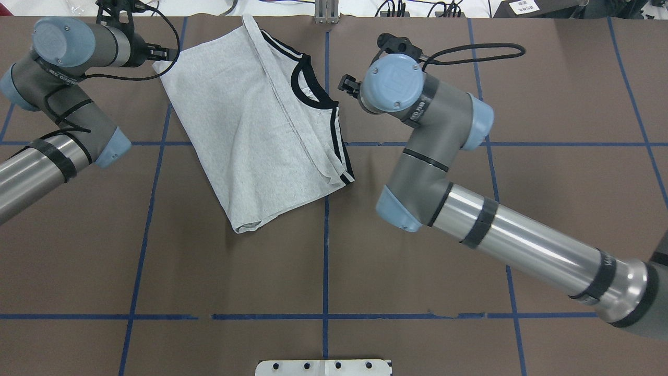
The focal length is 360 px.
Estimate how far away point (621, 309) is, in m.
0.471
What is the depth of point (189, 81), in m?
0.937
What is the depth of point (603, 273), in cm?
47.3
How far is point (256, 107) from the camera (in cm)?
92.7
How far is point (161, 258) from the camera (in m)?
0.794
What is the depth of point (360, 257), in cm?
79.9
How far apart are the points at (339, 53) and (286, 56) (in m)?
0.143
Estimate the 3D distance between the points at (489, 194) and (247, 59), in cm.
70.5
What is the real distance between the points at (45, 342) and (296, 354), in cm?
50.5
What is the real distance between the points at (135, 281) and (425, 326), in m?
0.618
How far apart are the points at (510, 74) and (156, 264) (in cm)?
99.3
